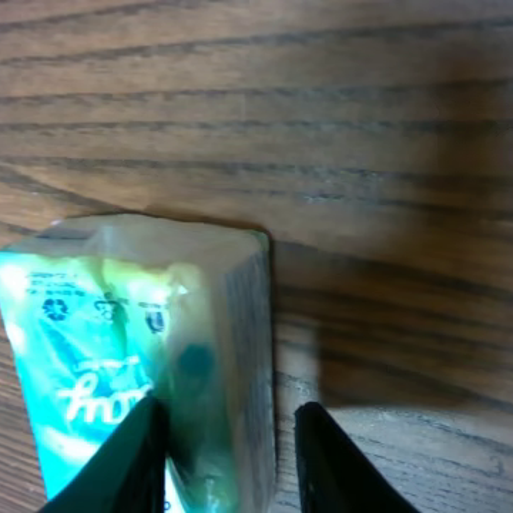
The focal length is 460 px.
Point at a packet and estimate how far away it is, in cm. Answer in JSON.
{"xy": [133, 291], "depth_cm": 8.1}
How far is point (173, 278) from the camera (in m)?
0.078
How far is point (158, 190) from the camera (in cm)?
9.9
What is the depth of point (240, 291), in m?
0.086
